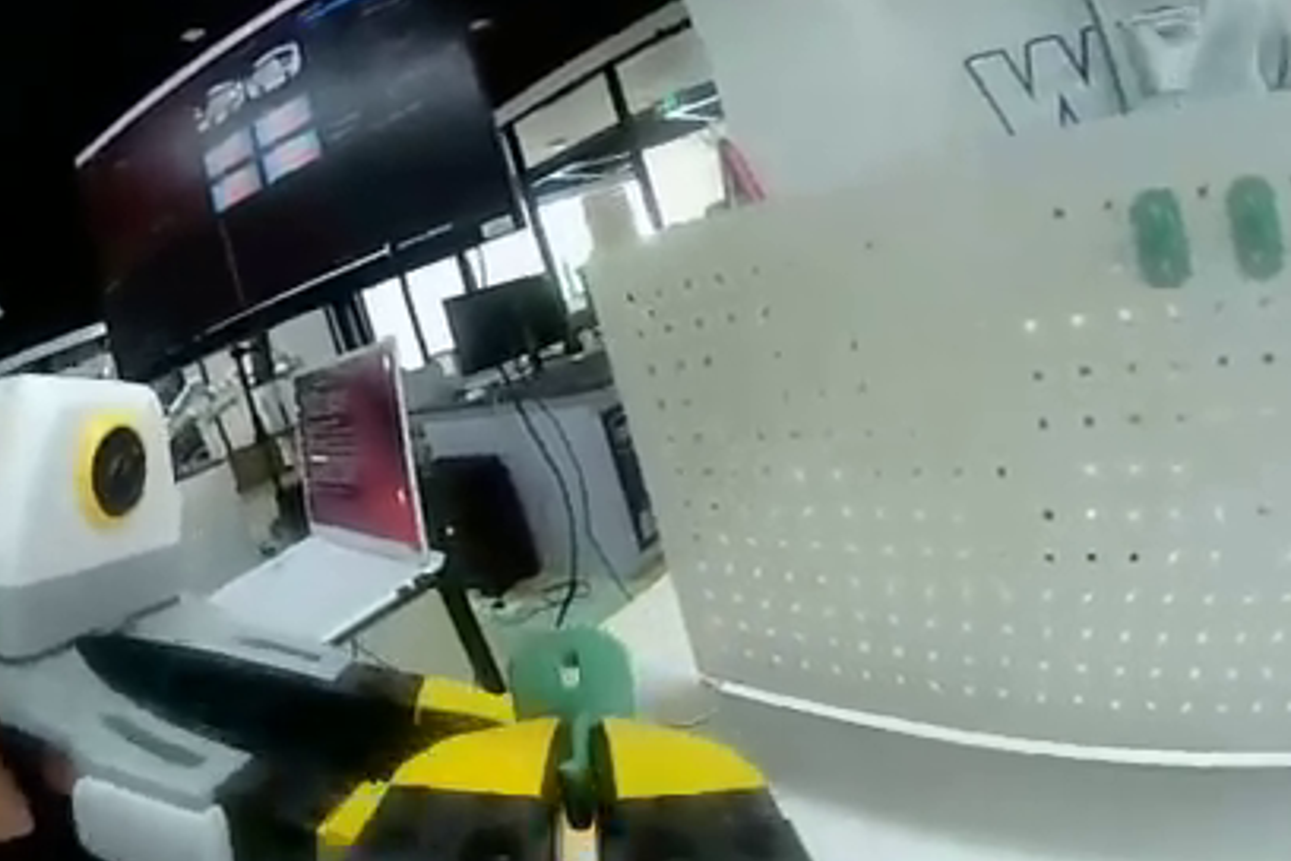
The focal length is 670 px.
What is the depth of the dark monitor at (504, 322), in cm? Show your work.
Actual span: about 53.6 cm
Edges: (453, 337), (563, 306)
Span in the image = sqrt((563 - 453)^2 + (337 - 306)^2) = 114 px
Distance = focal length * actual span / span in the image = 670 * 53.6 / 114 = 315.0 cm
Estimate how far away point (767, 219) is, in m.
0.358
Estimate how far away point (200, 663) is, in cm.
14.1
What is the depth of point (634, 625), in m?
0.679
